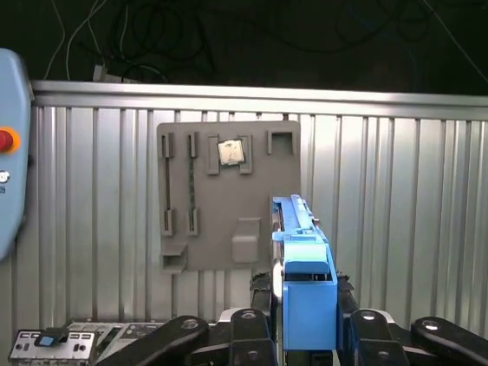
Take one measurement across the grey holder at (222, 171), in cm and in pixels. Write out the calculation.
True size ≈ 21.5 cm
Opposite edges: (228, 123), (231, 268)
Size in the image = √((231 − 228)² + (268 − 123)²) = 145 px
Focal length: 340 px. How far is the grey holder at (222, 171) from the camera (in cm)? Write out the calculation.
Depth = focal length × true size / size in the image = 340 × 21.5 / 145 = 50.4 cm
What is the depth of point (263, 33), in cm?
129.6
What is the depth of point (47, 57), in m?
1.305
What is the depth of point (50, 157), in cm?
49.6
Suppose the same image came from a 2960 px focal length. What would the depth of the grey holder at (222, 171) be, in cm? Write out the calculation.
Depth = focal length × true size / size in the image = 2960 × 21.5 / 145 = 438.9 cm
